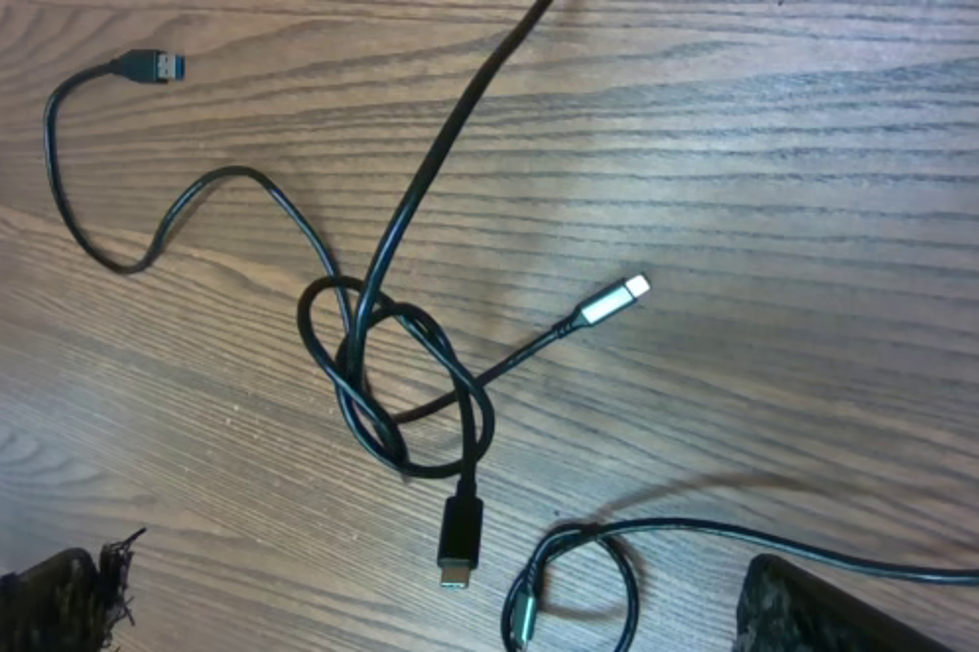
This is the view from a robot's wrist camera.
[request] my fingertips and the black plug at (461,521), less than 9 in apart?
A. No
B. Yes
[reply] B
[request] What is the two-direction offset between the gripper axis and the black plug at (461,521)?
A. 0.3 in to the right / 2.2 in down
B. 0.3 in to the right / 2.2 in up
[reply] A
